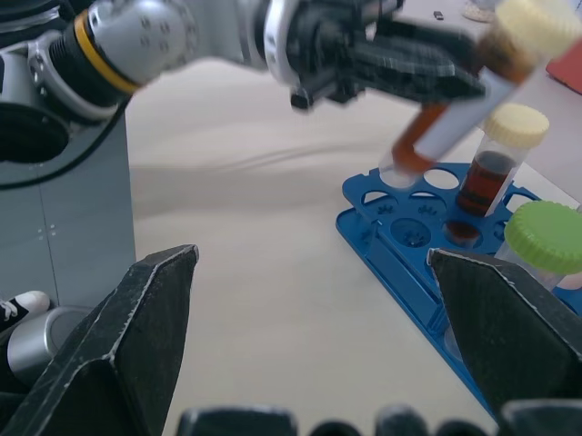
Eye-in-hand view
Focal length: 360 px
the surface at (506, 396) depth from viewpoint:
70 mm
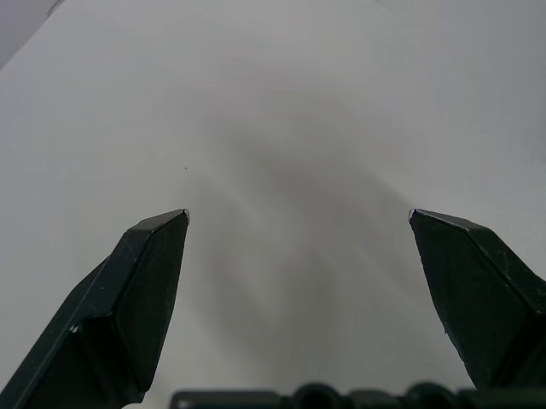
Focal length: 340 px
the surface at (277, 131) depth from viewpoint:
153 mm
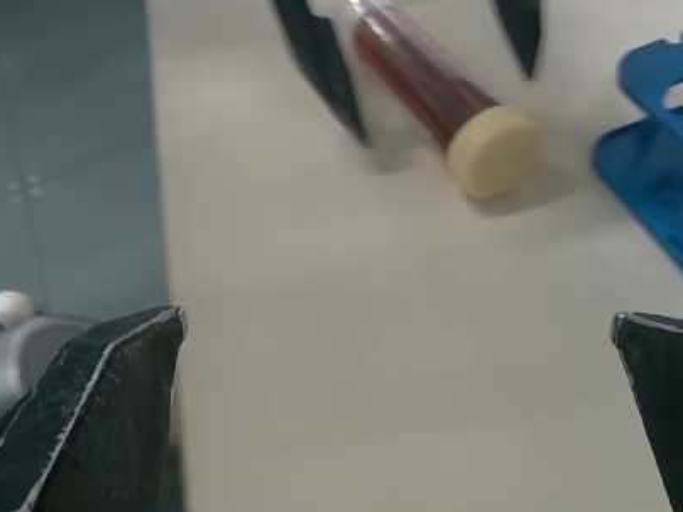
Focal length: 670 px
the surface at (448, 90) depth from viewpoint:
251 mm
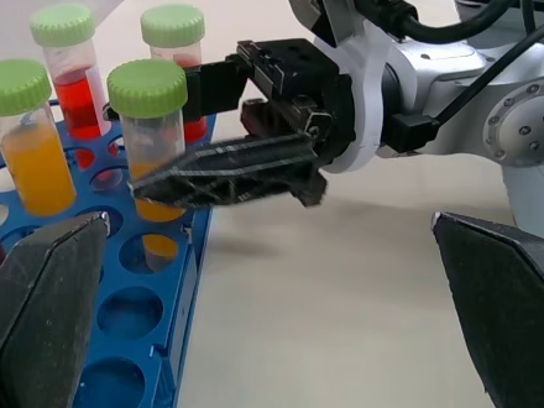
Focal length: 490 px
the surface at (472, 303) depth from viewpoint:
90 mm
